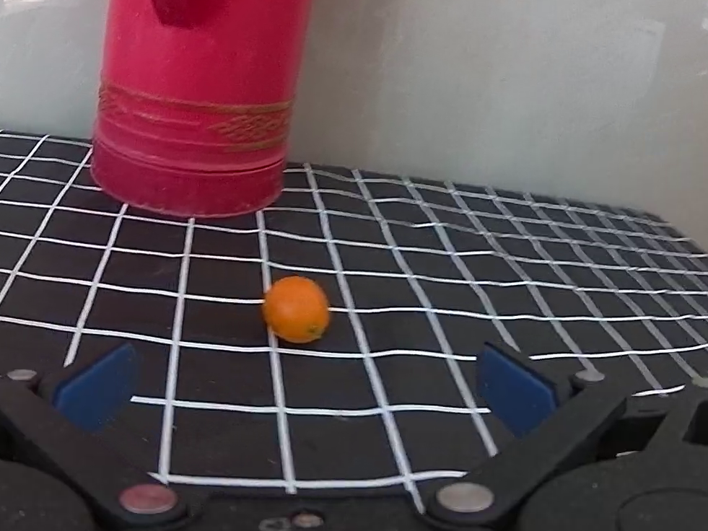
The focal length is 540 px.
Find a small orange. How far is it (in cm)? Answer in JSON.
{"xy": [297, 309], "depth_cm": 24.5}
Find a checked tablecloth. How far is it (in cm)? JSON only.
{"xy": [539, 277], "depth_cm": 36.9}
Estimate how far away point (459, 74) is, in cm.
48.9
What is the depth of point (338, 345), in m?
0.260
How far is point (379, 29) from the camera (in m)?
0.461
